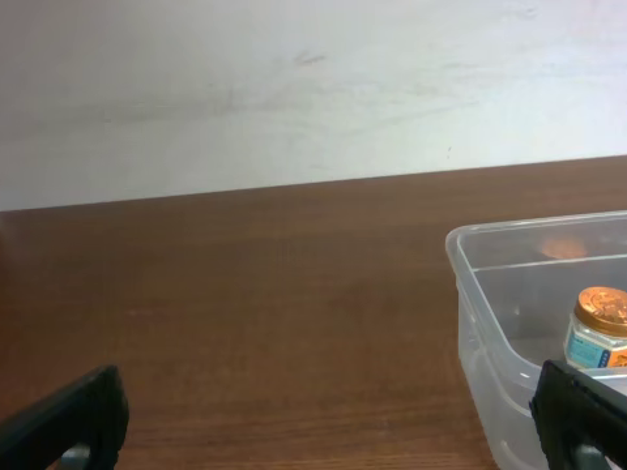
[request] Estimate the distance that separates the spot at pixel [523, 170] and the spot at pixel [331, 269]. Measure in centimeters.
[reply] I'd say 33.7 cm.
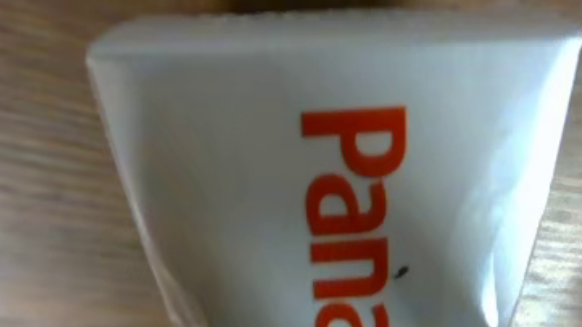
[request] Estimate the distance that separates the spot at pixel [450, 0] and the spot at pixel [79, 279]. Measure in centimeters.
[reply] I'd say 8.5 cm.
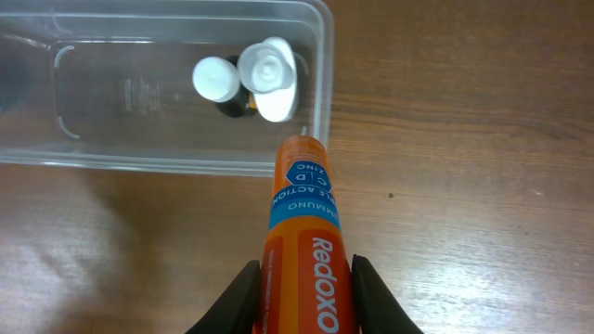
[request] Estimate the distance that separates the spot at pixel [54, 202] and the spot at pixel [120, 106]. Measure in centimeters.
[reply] I'd say 14.6 cm.
